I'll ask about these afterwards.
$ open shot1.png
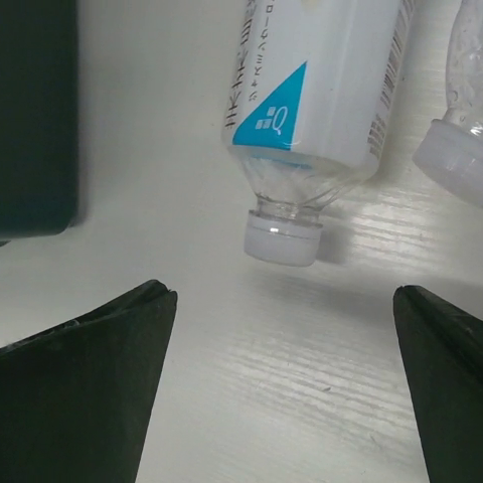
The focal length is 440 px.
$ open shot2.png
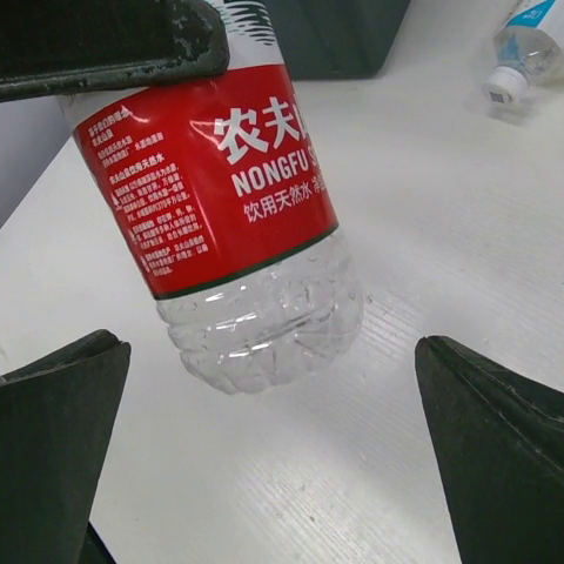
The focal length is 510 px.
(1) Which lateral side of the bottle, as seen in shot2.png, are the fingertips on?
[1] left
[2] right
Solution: 2
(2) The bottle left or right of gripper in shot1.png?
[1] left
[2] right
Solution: 2
